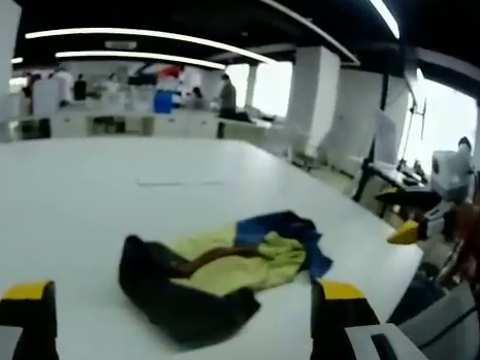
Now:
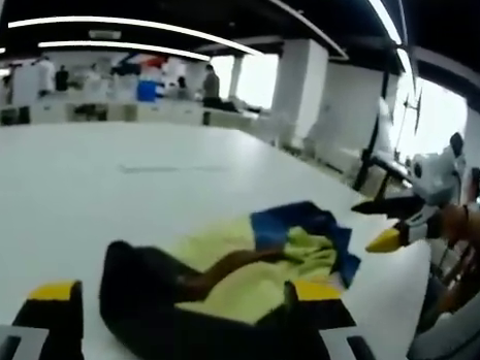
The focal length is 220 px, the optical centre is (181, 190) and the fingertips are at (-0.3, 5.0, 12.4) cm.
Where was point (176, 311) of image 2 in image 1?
[169, 283]
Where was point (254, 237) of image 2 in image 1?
[233, 239]
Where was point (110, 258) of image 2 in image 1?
[127, 246]
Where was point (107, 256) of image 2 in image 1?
[125, 245]
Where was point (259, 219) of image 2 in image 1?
[243, 225]
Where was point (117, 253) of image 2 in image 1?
[132, 243]
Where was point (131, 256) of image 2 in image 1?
[141, 246]
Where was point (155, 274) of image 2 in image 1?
[156, 259]
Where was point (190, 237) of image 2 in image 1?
[186, 237]
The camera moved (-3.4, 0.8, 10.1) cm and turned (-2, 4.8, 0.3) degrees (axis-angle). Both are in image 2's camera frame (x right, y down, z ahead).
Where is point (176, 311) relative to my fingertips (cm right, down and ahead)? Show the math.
Same point in image 1: (169, 283)
Lens distortion: too large to triangulate
Depth by eye: about 16.0 cm
Right of the camera: about -0.4 cm
Down from the camera: about 9.8 cm
From the fingertips = (right, down, depth) - fingertips = (-0.4, 9.8, 16.0) - (-0.3, 5.0, 12.4) = (-0.1, 4.8, 3.6) cm
Between the fingers? no
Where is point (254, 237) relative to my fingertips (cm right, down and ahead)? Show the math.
Same point in image 1: (233, 239)
Lens distortion: small
Corrected for the turn = (233, 239) rotated by (2, -4.8, -0.3) degrees = (214, 230)
Disparity in x = 214 - 254 = -40 px
Pixels from centre = 214 - 181 = 33 px
Depth = (focal length * move right - pixels from centre * move ahead) / disparity = (220 * (-3.4) - 33 * 10.1) / (-40) = (-748 - 333.3) / (-40) = -1081.3 / (-40) = 27.0 cm
Right of the camera: about 9.5 cm
Down from the camera: about 6.1 cm
From the fingertips = (right, down, depth) - fingertips = (9.5, 6.1, 27.0) - (-0.3, 5.0, 12.4) = (9.8, 1.1, 14.6) cm
Between the fingers? no
